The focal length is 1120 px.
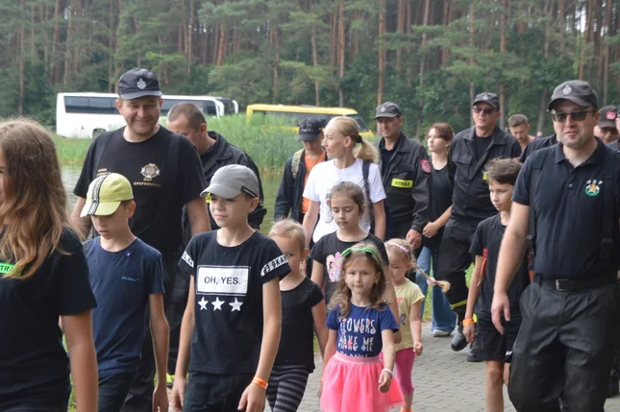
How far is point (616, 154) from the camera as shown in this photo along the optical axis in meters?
5.62

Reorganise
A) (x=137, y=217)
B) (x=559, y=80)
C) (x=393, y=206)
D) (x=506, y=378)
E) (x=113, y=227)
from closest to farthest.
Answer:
(x=113, y=227)
(x=137, y=217)
(x=506, y=378)
(x=393, y=206)
(x=559, y=80)

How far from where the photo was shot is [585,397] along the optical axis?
5.42 meters

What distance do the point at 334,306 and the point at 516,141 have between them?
4367 mm

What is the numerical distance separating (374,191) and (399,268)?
1506 millimetres

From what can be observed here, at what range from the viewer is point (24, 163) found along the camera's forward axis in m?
3.63

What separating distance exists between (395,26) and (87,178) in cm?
7159

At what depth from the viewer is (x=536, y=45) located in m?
62.9

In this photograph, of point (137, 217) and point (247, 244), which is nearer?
point (247, 244)

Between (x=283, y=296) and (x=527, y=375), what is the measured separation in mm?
1307

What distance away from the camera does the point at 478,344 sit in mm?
6904

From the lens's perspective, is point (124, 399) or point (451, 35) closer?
point (124, 399)

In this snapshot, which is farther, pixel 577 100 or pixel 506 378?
pixel 506 378

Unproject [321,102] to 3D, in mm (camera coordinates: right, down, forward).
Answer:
(713, -6449, 69836)

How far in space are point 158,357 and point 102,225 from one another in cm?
63

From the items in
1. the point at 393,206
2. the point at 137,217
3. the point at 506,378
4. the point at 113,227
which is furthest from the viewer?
the point at 393,206

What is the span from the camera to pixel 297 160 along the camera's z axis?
9.29 m

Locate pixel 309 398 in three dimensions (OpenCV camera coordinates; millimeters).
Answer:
(-7, 1358, 7945)

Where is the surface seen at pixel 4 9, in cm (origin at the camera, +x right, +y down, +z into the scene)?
(-2140, -1380, 7823)

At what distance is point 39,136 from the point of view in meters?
3.71

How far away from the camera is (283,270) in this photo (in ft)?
16.0

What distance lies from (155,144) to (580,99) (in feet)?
7.48

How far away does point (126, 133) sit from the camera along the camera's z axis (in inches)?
245
